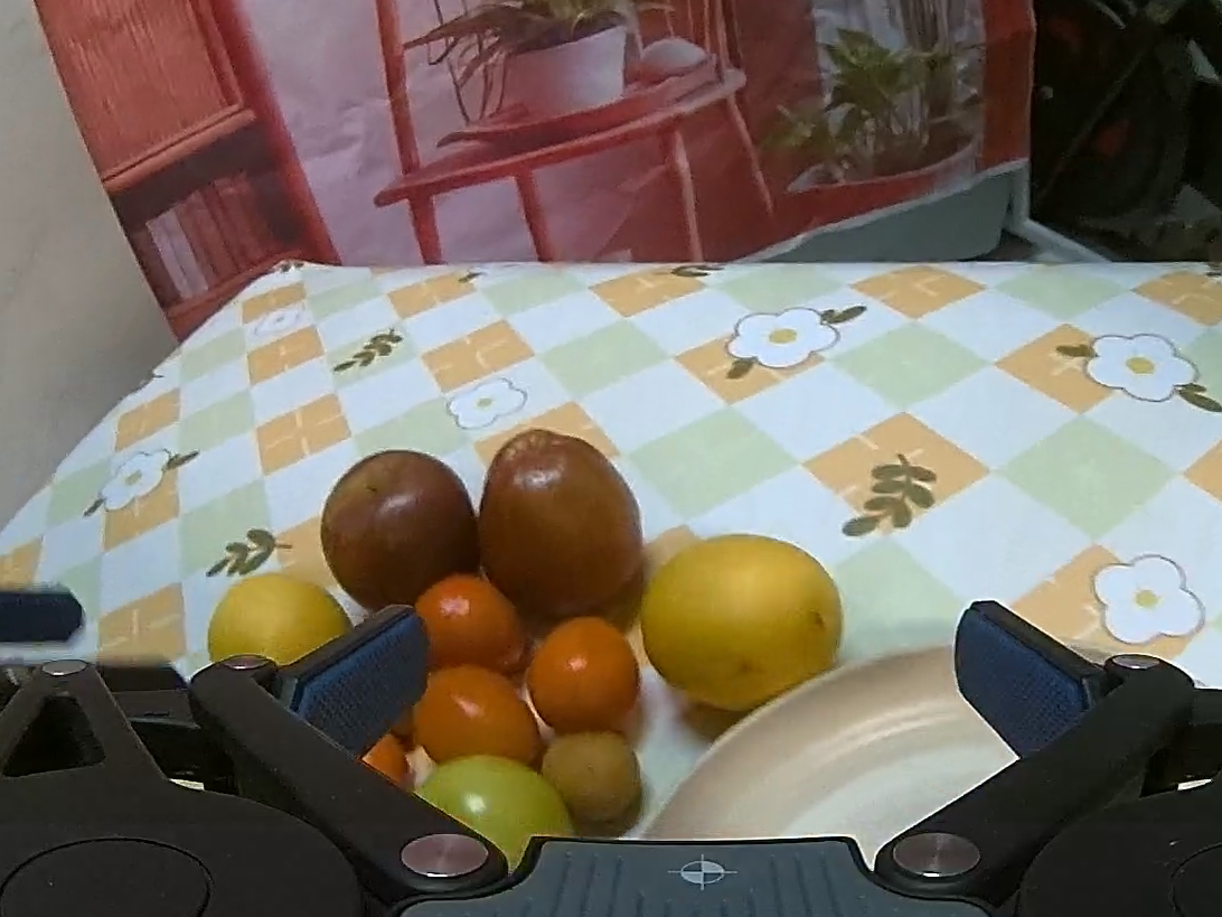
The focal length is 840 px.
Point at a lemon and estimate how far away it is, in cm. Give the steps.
Pixel: (740, 614)
Edge pixels: (650, 662), (827, 573)
Size in pixels = √((827 - 650)² + (662 - 573)²) = 198 px
Actual size ≈ 6.0 cm
Distance from the camera = focal length × actual size / size in pixels = 840 × 6.0 / 198 = 25.5 cm
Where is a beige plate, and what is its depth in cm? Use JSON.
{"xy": [864, 750], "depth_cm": 22.6}
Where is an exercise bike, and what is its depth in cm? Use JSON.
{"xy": [1156, 94], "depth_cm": 105.3}
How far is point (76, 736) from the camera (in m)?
0.07
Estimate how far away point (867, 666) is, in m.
0.23
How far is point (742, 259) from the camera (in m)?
1.11
